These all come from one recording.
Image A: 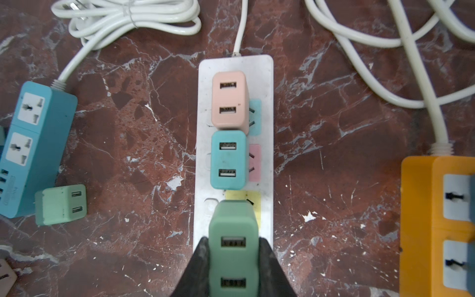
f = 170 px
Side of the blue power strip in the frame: left.
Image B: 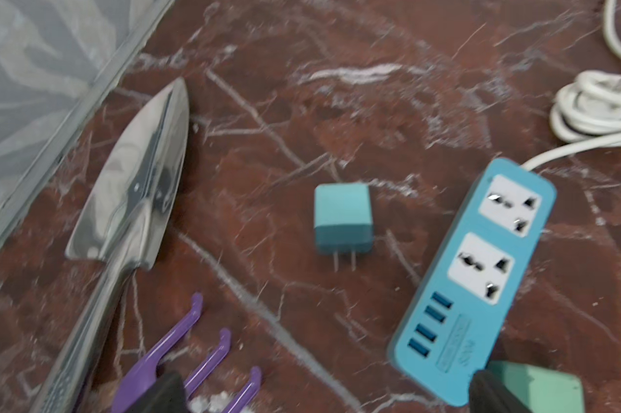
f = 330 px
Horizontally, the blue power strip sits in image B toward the right.
